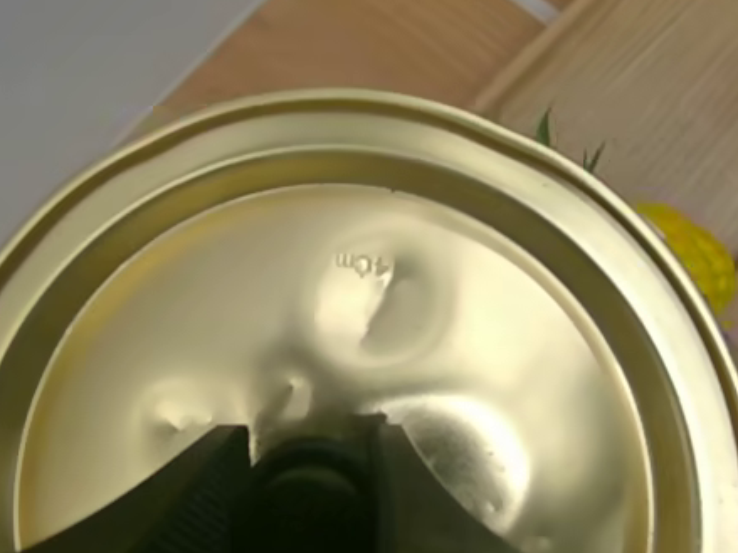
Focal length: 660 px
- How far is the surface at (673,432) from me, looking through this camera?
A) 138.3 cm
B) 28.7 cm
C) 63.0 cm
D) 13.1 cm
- D
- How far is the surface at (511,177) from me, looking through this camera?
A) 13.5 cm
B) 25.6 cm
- A
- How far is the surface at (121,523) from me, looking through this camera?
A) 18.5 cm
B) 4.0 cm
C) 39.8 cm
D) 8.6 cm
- D
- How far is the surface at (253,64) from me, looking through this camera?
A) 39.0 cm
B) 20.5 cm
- A
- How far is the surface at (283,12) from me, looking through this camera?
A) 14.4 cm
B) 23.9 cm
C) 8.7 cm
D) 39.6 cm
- D
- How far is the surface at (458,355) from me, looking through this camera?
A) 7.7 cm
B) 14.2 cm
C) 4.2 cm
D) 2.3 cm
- B
